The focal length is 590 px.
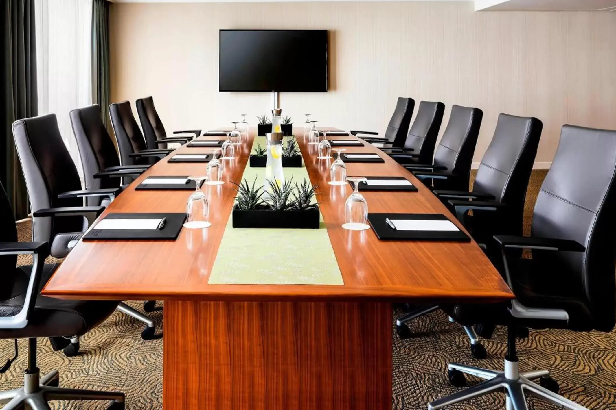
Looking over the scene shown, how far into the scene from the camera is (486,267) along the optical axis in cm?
160

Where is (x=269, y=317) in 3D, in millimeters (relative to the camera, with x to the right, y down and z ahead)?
(-116, 338, 1775)

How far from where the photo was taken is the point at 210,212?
7.19ft

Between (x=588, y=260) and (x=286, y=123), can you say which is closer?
(x=588, y=260)

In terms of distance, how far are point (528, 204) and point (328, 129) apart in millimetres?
2182

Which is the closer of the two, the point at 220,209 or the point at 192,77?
the point at 220,209

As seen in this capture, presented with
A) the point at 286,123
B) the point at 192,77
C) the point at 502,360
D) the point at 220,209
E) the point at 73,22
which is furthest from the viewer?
the point at 192,77

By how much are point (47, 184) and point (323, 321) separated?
1576 mm

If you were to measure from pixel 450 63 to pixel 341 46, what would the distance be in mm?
1527

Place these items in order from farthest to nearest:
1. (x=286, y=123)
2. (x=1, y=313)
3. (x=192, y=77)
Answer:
(x=192, y=77) → (x=286, y=123) → (x=1, y=313)

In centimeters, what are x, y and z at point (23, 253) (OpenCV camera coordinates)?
(-82, 14, 166)

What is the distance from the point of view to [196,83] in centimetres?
798

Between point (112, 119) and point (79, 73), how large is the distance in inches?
122

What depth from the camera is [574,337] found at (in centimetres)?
292

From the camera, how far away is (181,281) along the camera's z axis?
1442 millimetres

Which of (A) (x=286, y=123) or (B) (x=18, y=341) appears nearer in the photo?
(B) (x=18, y=341)

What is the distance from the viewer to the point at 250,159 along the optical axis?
3477 millimetres

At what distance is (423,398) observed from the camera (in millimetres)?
2327

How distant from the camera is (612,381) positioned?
8.16ft

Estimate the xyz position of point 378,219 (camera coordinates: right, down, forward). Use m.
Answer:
(0.25, 0.05, 2.10)

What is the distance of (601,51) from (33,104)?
24.2ft

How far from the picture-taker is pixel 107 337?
9.39 ft

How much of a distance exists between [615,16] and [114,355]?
8275mm
